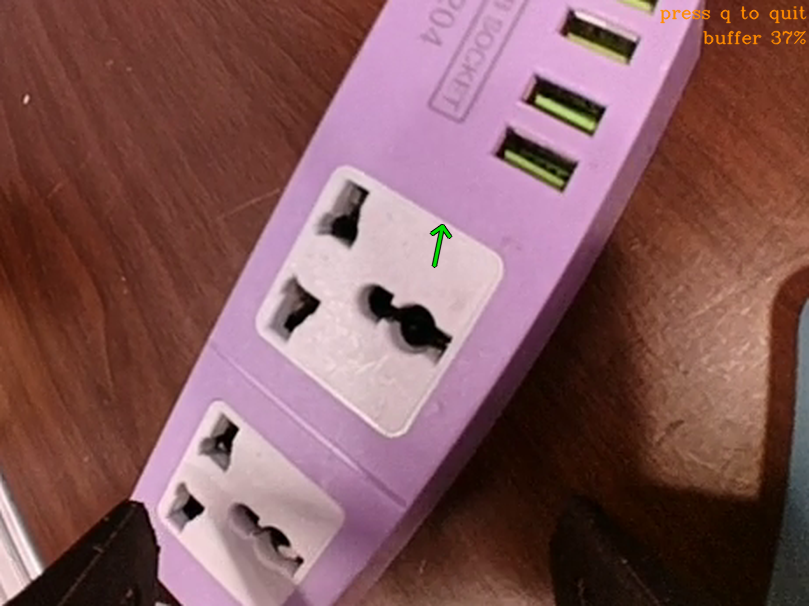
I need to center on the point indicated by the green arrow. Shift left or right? right
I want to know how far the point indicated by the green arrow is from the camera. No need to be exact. 91 millimetres
